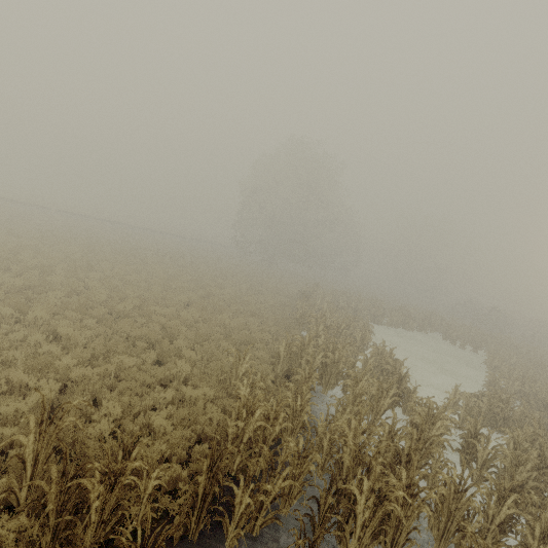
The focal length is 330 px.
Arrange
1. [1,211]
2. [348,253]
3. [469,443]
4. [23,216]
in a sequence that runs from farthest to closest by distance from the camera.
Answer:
[348,253] > [23,216] > [1,211] > [469,443]

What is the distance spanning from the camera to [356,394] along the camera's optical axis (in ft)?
31.5

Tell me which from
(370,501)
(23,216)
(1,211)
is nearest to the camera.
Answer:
(370,501)

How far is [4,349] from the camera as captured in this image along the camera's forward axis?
27.7 feet

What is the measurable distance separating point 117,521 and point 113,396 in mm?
3465

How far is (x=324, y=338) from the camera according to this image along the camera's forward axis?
14659 mm

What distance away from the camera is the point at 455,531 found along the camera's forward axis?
7.03 m

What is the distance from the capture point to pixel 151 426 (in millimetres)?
7546

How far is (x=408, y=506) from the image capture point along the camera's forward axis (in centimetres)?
611

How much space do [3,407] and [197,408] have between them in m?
3.88

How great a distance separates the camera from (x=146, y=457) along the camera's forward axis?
211 inches

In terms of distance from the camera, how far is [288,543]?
20.0 feet

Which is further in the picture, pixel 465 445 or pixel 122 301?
pixel 122 301

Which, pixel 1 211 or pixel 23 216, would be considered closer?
pixel 1 211

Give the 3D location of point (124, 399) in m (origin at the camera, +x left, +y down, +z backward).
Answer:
(3.34, 2.78, -7.34)

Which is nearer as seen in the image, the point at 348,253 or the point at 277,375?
the point at 277,375

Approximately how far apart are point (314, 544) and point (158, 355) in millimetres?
7609

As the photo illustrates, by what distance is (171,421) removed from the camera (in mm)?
7641
